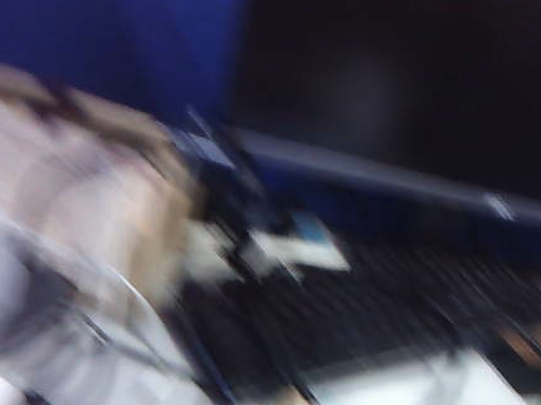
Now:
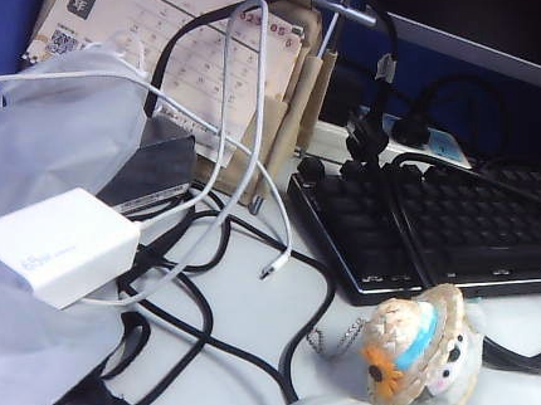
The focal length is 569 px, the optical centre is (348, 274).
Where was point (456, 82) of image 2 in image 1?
[324, 183]
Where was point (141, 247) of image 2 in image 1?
[24, 393]
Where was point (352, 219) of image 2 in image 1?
[226, 336]
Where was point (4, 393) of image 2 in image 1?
out of view
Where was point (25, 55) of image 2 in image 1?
out of view
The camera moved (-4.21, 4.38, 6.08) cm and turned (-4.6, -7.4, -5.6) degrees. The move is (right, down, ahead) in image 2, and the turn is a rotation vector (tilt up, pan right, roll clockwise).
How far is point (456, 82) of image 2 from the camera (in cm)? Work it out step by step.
In image 1: (324, 183)
Lens distortion: small
Without the rotation = (324, 183) rotated by (4.6, 7.4, 5.6) degrees = (409, 137)
Disparity in y = 137 - 82 = 55 px
Pixels from centre = 137 - 274 = -137 px
Depth = (focal length · move down - pixels from centre · move ahead) / disparity = (569 · 4.38 - (-137) · 6.08) / 55 = (2492.22 - (-832.96)) / 55 = 3325.18 / 55 = 60.5 cm
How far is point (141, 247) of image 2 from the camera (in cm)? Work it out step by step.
In image 1: (24, 393)
Lens distortion: small
Without the rotation = (24, 393) rotated by (4.6, 7.4, 5.6) degrees = (111, 314)
Disparity in y = 314 - 247 = 67 px
Pixels from centre = 314 - 274 = 40 px
Depth = (focal length · move down - pixels from centre · move ahead) / disparity = (569 · 4.38 - 40 · 6.08) / 67 = (2492.22 - 243.2) / 67 = 2249.02 / 67 = 33.6 cm
